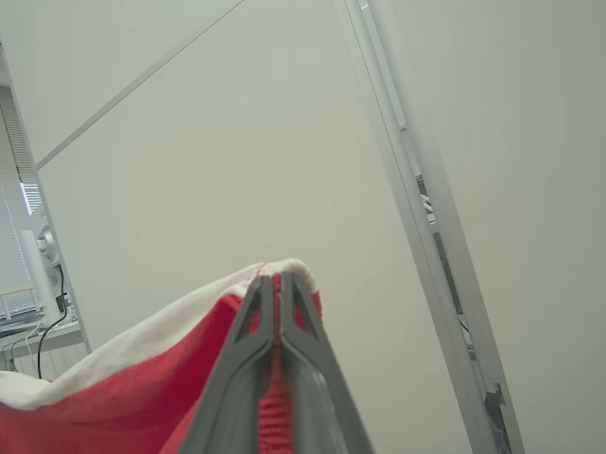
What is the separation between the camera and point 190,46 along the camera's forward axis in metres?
0.723

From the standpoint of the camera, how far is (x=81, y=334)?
3.333 ft

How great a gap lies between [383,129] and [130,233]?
639 millimetres

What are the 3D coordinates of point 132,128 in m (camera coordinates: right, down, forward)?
(-0.396, -0.229, 0.827)

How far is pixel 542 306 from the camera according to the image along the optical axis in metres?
0.528

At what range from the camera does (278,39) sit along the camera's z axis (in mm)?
636

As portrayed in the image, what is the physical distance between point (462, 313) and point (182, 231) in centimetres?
56.4

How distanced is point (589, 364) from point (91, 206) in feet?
3.437

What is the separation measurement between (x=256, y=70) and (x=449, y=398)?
637 mm

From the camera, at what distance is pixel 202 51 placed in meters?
0.713

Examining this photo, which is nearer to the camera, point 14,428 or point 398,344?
point 14,428

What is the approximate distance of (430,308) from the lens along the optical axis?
0.594m

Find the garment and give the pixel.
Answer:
(93,411)

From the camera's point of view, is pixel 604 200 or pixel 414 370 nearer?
pixel 604 200

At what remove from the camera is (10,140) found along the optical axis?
2.068 metres

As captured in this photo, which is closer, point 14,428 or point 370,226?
point 14,428

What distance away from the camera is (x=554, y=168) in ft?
1.645

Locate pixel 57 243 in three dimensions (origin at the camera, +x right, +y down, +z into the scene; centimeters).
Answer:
(-70.9, 4.9, 101.1)
